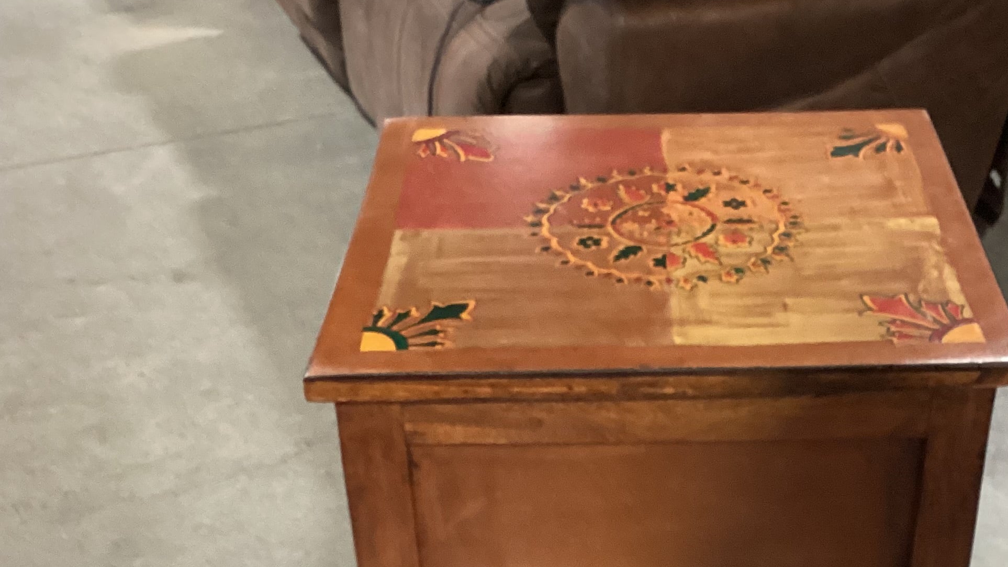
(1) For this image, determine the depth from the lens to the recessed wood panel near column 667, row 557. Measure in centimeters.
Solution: Around 135.3cm.
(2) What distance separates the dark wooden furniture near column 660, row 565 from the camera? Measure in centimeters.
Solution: Around 135.5cm.
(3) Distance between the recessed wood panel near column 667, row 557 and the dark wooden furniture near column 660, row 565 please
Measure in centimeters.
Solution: Around 0.7cm.
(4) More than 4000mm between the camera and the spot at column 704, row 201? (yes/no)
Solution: No.
